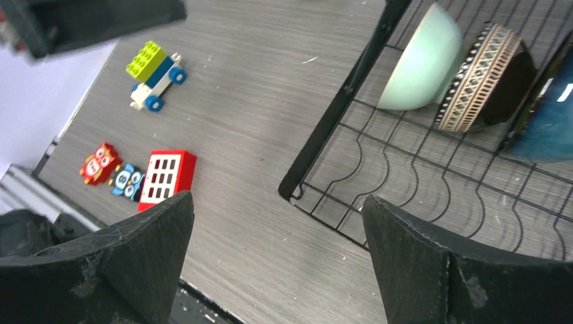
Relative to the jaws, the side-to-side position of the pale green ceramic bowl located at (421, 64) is 13.6 cm right.
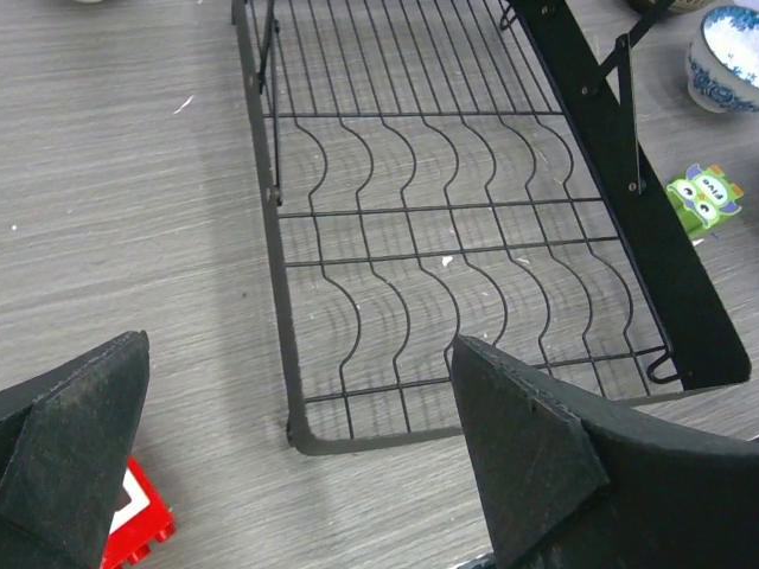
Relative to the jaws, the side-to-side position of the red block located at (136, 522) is 8.3 cm left.
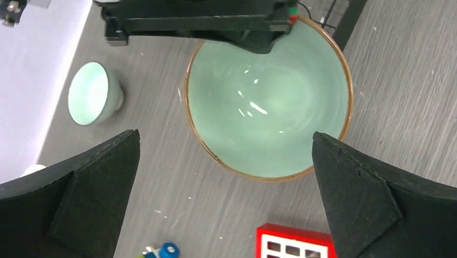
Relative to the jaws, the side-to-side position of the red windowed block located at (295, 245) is 7.3 cm right.
